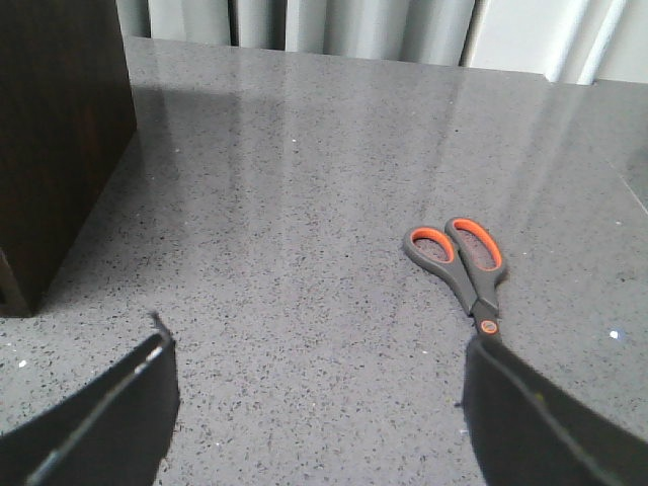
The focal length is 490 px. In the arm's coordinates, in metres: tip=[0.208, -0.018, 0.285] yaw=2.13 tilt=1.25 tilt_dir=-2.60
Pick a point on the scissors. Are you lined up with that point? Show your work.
Scissors: at (473, 280)
Going straight down, the gripper lands: below the picture
Error right in the picture ~ 0.118 m
Error up in the picture ~ 0.196 m
Picture right, in the arm's axes = (cos(yaw), sin(yaw)) = (cos(2.13), sin(2.13)) = (-0.531, 0.848)
Picture up, in the arm's axes = (-sin(yaw), cos(yaw)) = (-0.848, -0.531)
Move = error right * picture right + error up * picture up = 0.118 * (-0.531, 0.848) + 0.196 * (-0.848, -0.531) = (-0.229, -0.004) m
Target = tip + move = (0.208, -0.018) + (-0.229, -0.004) = (-0.021, -0.022) m
Length of the move = sqrt((-0.229)**2 + (-0.004)**2) = 0.229 m
Lined up (within 0.02 m)? 0.229 >= 0.02, so no
